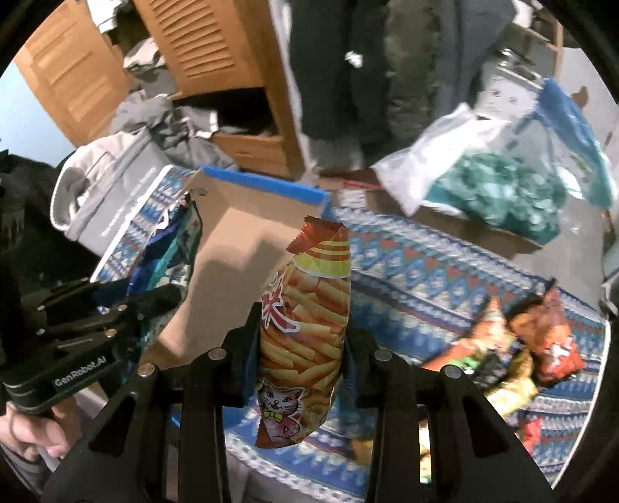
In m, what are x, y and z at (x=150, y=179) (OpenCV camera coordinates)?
(-0.392, -0.187, 0.520)

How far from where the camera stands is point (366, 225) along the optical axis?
0.333m

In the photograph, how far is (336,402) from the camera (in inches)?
9.46

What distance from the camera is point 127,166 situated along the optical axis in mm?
452

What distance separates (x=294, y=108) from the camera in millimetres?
554

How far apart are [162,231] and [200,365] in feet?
0.283

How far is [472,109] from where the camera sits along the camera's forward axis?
404 millimetres

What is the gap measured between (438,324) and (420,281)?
6.3 centimetres

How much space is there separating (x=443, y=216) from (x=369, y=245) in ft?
0.667

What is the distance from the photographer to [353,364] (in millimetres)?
78

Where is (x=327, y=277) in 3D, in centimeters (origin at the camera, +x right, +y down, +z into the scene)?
(1.0, 1.0, 8.9)

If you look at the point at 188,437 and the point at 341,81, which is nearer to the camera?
the point at 188,437

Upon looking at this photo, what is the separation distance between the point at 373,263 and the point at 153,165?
1.904 feet

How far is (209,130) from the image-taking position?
2.694 ft

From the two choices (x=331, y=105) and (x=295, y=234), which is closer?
(x=295, y=234)

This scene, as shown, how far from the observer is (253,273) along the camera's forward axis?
35.6 centimetres

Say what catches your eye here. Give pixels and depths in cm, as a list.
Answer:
- wooden louvred cabinet (216, 58): 48.4 cm
- blue patterned cloth (444, 279): 28.3 cm
- teal bag (170, 252): 13.2 cm

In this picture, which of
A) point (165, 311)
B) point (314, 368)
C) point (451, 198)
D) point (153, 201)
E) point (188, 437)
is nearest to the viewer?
point (188, 437)
